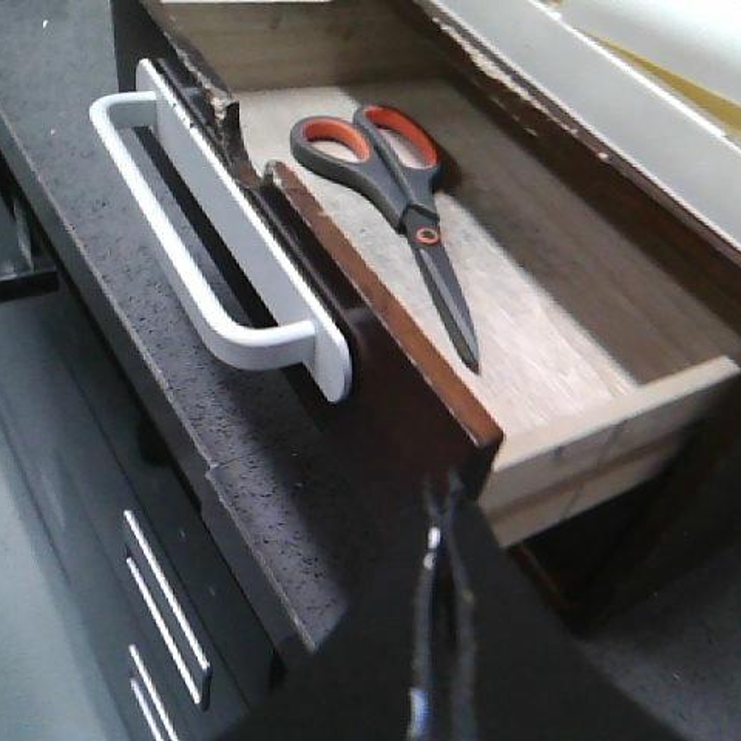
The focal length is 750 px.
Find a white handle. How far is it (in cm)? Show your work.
Location: (307, 338)
Opposite edges: (170, 280), (259, 218)
Span in pixels = √((259 − 170)² + (280 − 218)²) = 108 px
Real span ≈ 3.7 cm
Depth = focal length × real span / span in pixels = 750 × 3.7 / 108 = 25.7 cm
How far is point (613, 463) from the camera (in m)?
0.260
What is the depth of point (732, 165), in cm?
25.8
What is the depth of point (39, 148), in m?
0.545
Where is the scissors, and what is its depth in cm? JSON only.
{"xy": [391, 181], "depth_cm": 36.6}
